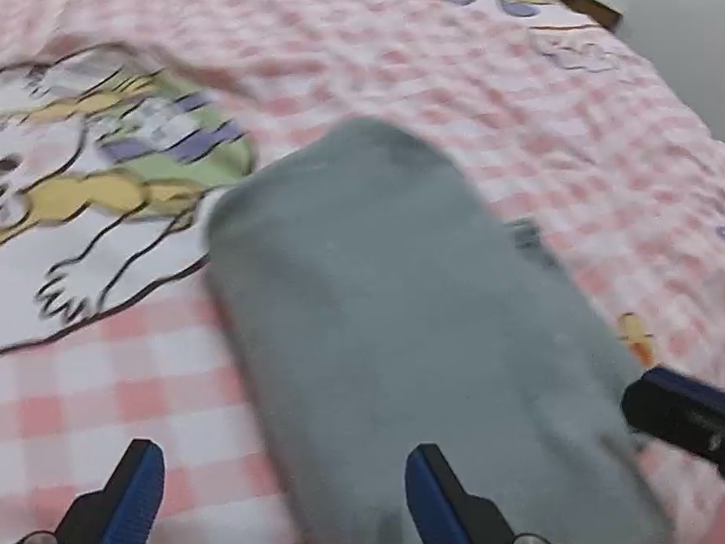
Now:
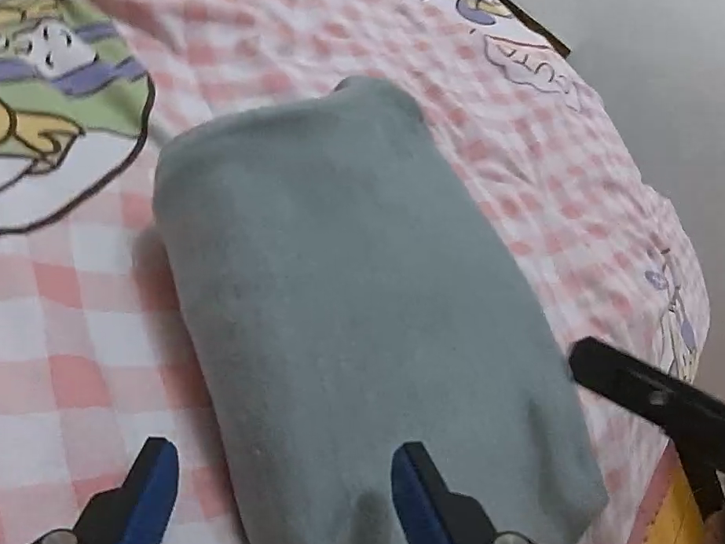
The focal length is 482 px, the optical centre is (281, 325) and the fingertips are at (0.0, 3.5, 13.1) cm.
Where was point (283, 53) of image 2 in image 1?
[354, 90]
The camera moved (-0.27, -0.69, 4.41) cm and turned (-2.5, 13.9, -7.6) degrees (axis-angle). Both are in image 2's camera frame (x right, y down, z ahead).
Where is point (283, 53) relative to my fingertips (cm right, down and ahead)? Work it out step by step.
In image 1: (354, 90)
Lens distortion: too large to triangulate
Depth by eye ≈ 28.5 cm
Right of the camera ≈ 0.1 cm
Down from the camera ≈ -18.1 cm
From the fingertips = (right, down, depth) - fingertips = (0.1, -18.1, 28.5) - (0.0, 3.5, 13.1) = (0.1, -21.6, 15.4) cm
Would closing now pinch that exact spot? no
